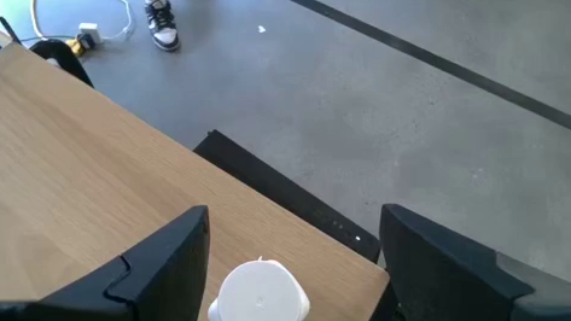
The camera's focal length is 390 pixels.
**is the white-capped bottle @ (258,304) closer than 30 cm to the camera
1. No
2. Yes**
2

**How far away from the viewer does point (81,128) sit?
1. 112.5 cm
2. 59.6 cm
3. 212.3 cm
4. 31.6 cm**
4

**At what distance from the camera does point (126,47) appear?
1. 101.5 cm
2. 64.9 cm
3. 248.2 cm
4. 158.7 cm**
4

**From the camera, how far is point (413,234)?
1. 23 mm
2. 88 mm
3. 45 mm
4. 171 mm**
2

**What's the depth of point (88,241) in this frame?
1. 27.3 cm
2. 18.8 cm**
1

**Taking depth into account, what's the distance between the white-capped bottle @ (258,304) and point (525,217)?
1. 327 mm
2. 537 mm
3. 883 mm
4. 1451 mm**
4

